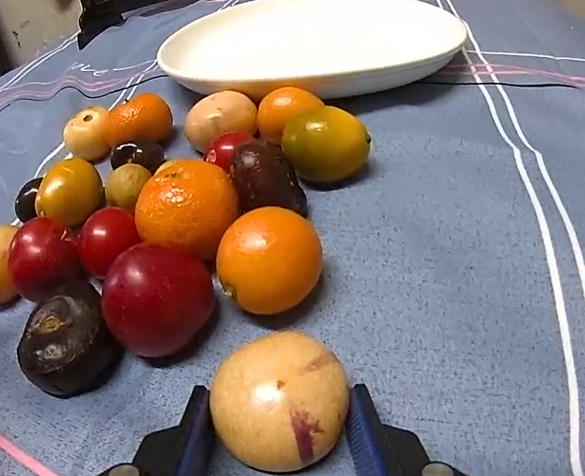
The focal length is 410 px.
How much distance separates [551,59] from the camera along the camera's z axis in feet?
0.948

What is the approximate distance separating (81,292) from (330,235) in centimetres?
10.7

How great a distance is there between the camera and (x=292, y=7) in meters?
0.397

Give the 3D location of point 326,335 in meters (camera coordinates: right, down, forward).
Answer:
(0.012, 0.034, 0.143)

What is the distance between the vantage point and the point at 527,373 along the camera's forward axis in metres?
0.119

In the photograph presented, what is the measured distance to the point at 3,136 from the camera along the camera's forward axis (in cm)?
34.8

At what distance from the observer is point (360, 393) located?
107 mm

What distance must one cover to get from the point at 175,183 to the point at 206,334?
2.42 inches

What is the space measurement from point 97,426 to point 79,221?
0.404ft

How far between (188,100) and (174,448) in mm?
275

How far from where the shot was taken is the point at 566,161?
19.4 centimetres

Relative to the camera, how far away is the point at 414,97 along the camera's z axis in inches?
10.24

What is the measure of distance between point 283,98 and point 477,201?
0.381 ft

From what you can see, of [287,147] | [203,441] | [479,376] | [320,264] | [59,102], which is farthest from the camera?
[59,102]

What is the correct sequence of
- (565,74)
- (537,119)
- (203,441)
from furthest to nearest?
(565,74) > (537,119) > (203,441)

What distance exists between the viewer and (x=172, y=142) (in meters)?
0.259

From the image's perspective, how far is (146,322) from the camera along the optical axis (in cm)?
12.7

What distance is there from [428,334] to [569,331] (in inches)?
2.24

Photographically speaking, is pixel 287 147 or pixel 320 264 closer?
pixel 320 264

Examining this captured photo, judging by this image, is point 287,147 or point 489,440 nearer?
point 489,440

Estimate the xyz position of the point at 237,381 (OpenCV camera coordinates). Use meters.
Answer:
(-0.015, 0.038, 0.105)

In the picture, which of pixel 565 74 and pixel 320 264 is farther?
pixel 565 74

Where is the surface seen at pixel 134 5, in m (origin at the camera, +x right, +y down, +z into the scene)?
(-0.266, -0.415, 0.597)
